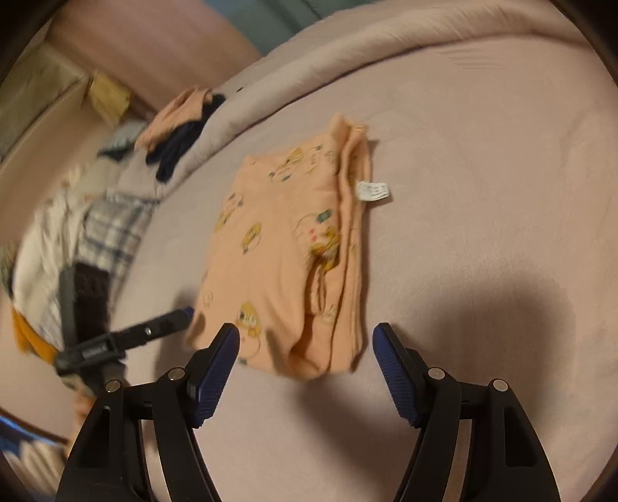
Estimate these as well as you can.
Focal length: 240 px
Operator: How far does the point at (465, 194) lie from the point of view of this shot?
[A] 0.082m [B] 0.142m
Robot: B
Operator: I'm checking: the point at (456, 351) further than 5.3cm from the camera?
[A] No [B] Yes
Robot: B
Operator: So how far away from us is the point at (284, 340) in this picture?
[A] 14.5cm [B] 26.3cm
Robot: A
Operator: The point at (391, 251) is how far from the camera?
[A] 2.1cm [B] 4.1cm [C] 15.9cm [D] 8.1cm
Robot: C
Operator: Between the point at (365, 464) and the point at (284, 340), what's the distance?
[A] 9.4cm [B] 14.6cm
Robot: A
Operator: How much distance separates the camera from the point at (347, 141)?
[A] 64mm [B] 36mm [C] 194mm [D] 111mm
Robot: C
